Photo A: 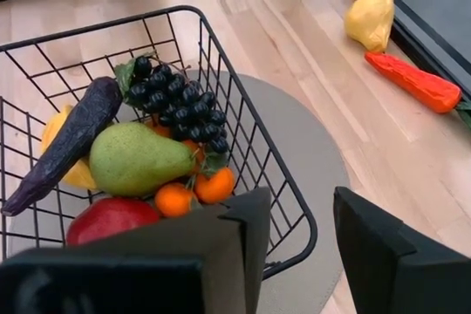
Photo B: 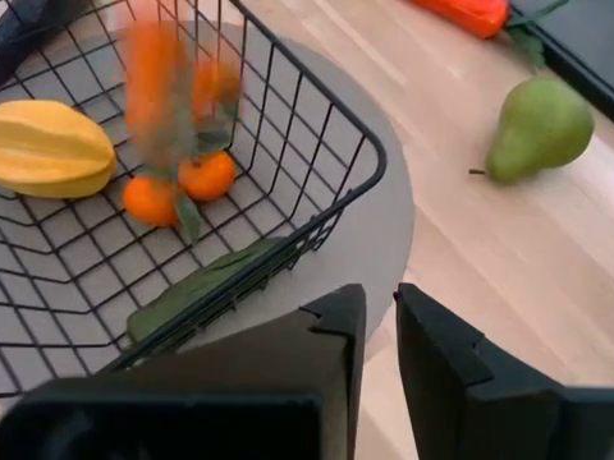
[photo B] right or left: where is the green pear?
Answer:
right
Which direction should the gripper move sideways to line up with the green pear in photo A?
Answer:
left
